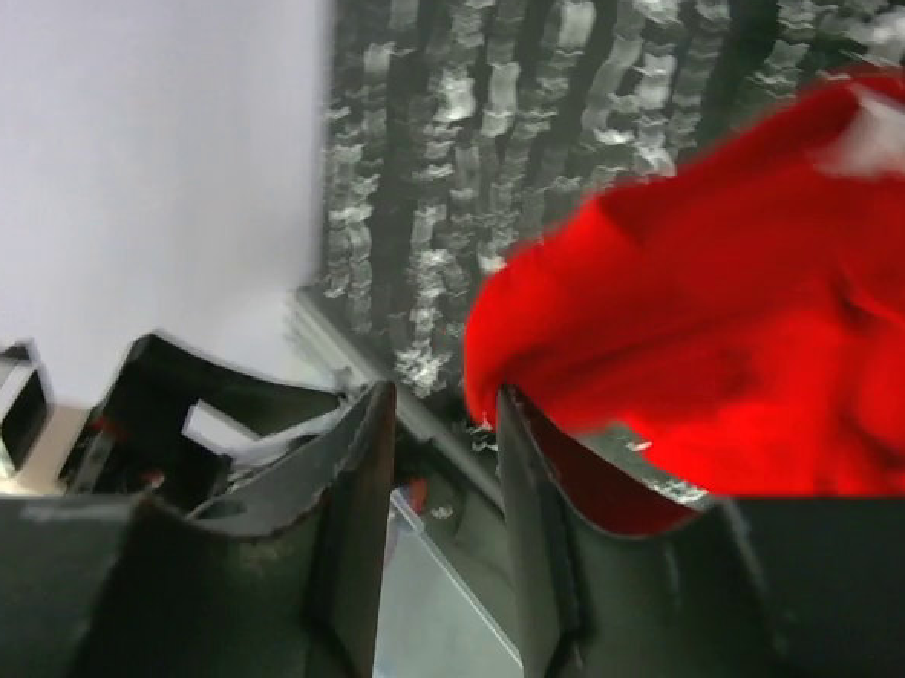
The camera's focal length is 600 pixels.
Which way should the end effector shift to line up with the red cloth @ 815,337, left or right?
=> right
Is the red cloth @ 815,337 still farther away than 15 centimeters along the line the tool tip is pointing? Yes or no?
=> no
